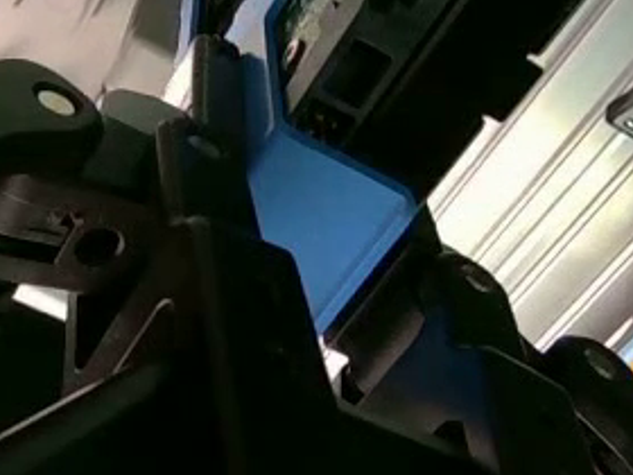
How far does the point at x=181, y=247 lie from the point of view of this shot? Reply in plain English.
It's roughly 9.6 cm from the lens.
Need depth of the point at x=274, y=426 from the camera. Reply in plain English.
7.8 cm, roughly.
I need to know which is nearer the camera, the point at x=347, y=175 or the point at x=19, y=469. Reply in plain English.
It looks like the point at x=19, y=469 is nearer.
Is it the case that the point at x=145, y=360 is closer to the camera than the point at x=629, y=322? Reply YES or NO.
YES
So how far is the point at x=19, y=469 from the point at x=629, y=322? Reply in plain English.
approx 57.5 cm
